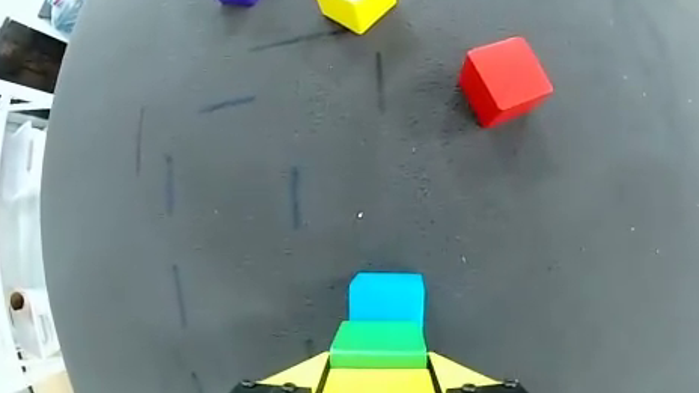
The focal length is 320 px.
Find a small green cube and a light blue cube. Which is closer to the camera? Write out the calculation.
Small green cube: pixel (365, 344), depth: about 10.2 cm
Light blue cube: pixel (381, 297), depth: about 12.3 cm
Depths: 10.2 < 12.3
Closer: small green cube
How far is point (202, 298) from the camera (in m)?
0.162
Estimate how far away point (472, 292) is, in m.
0.149
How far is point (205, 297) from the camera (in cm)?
16.2
